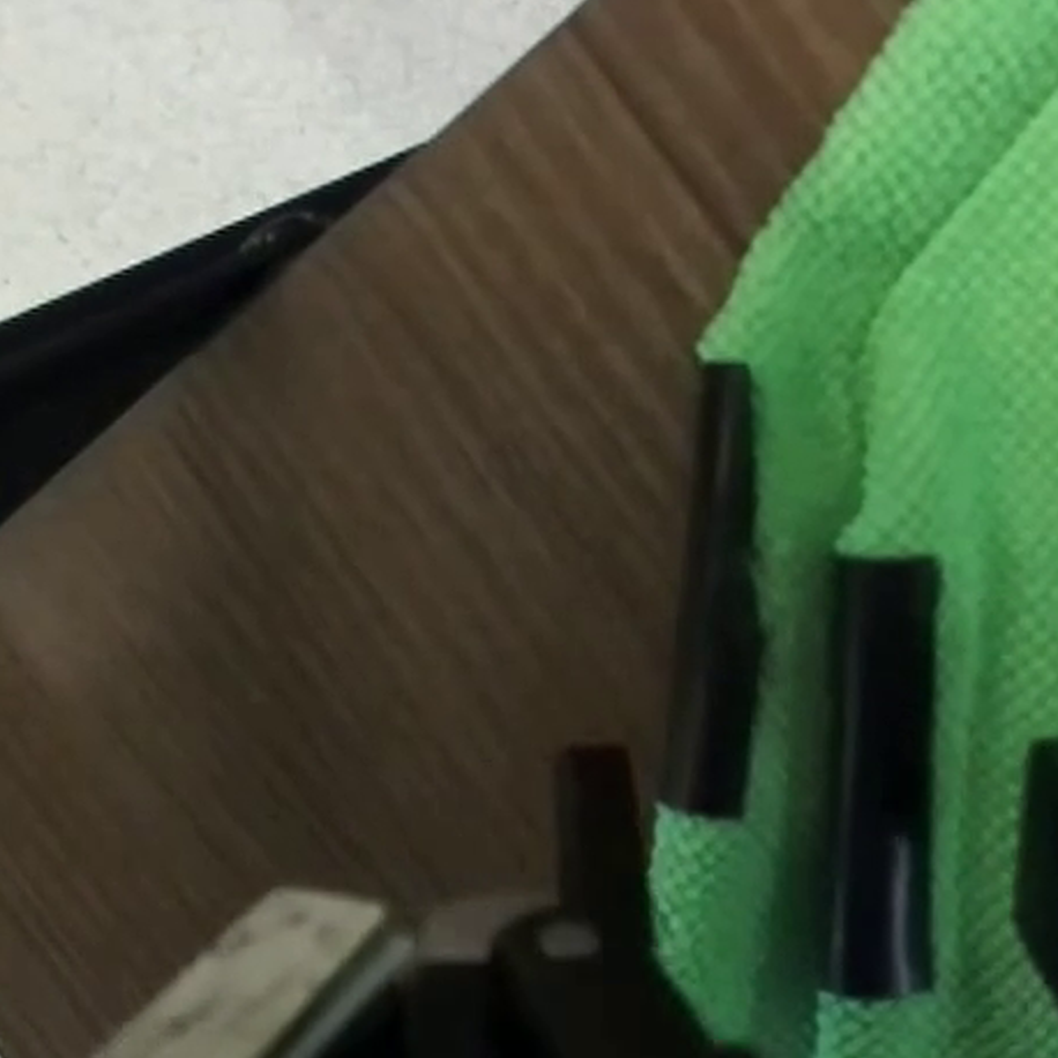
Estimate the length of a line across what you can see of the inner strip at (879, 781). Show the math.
Physical size ≈ 4.6 cm
Endpoints: (877, 999), (883, 560)
Size in pixels = sqrt((883 - 877)^2 + (999 - 560)^2) = 439 px
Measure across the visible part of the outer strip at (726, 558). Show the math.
Physical size ≈ 4.8 cm
Endpoints: (701, 815), (745, 365)
Size in pixels = sqrt((745 - 701)^2 + (815 - 365)^2) = 452 px
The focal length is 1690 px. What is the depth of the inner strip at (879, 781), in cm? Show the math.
Depth = focal length * physical size / size in pixels = 1690 * 4.6 / 439 = 17.7 cm
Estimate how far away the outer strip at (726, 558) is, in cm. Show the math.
Depth = focal length * physical size / size in pixels = 1690 * 4.8 / 452 = 17.9 cm
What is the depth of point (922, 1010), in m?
0.182
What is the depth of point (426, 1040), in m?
0.120
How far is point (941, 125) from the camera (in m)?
0.171
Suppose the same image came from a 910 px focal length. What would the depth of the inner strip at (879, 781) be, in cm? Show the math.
Depth = focal length * physical size / size in pixels = 910 * 4.6 / 439 = 9.5 cm
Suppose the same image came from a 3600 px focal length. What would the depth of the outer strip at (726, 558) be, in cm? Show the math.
Depth = focal length * physical size / size in pixels = 3600 * 4.8 / 452 = 38.2 cm
